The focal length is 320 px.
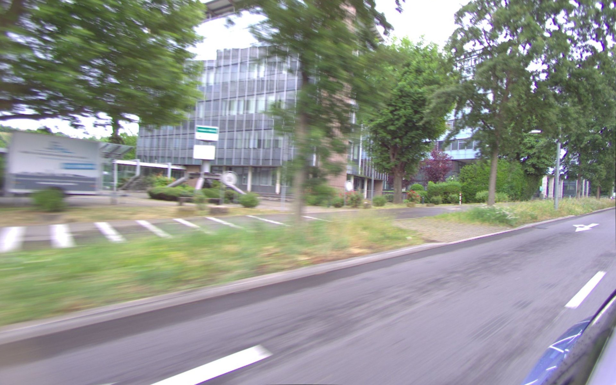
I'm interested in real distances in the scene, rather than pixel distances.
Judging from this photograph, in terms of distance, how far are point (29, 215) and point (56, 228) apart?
6.94 ft

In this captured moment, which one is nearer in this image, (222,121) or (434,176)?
(222,121)

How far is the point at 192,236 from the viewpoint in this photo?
6394mm

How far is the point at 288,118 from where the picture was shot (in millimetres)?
8049

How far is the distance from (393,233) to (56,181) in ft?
38.8

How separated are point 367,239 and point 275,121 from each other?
364 centimetres

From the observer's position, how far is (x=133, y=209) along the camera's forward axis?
11552 mm

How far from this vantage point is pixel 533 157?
36847 mm

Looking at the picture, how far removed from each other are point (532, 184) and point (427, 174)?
545 inches

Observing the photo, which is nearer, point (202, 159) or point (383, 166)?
point (202, 159)

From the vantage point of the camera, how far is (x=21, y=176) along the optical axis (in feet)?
35.5

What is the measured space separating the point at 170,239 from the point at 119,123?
10.4 meters

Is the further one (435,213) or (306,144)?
(435,213)

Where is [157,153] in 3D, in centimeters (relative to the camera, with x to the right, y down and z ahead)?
(-1901, -440, 4124)

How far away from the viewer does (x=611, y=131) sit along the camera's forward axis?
26636 millimetres

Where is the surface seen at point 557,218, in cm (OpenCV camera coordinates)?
(1317, 145, 1656)

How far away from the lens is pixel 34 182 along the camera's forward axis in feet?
36.4

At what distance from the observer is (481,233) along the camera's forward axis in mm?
10766

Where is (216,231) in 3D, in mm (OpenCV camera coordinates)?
(-1737, 820, 6332)

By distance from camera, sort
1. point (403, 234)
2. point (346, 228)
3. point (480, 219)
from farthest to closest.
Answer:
point (480, 219), point (403, 234), point (346, 228)

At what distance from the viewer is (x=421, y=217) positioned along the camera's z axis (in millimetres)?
14160

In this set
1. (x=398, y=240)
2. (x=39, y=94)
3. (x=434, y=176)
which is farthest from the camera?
(x=434, y=176)

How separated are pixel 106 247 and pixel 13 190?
306 inches
